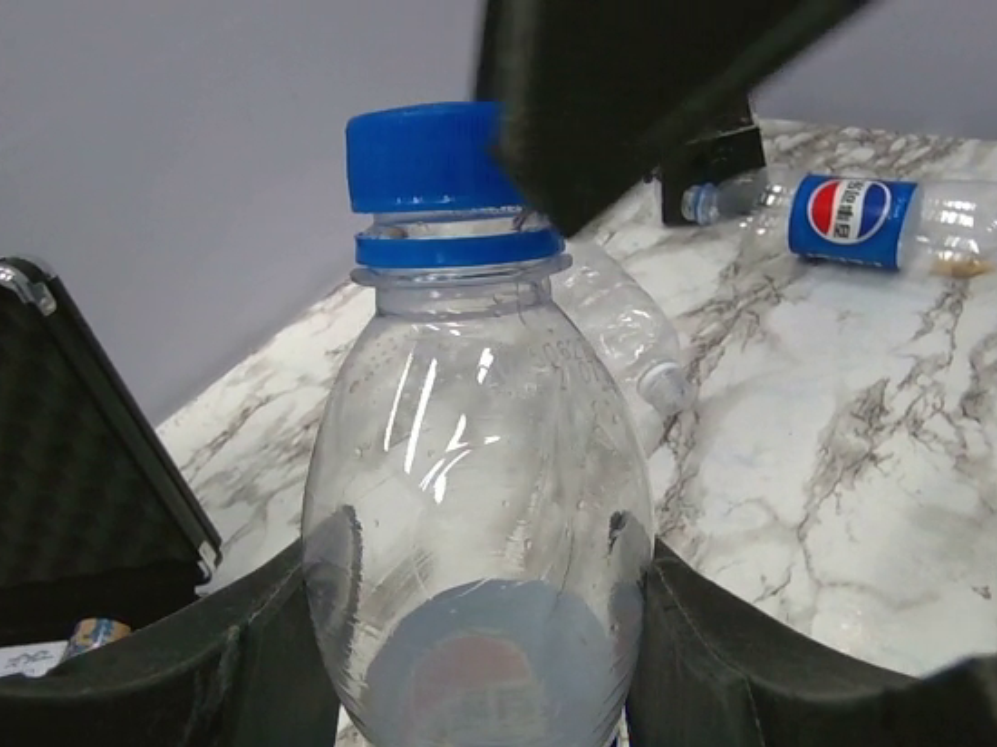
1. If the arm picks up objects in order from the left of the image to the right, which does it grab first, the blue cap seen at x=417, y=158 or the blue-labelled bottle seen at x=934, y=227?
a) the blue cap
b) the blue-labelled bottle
a
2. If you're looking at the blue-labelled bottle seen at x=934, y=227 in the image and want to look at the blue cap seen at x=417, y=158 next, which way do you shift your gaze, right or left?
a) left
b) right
a
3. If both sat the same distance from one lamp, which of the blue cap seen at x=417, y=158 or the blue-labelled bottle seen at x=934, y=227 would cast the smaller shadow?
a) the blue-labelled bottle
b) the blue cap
b
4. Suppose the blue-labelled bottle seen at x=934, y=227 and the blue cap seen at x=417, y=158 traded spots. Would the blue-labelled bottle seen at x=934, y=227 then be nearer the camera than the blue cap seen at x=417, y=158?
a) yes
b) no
a
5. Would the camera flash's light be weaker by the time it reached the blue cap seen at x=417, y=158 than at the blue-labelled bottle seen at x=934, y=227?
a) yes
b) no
b
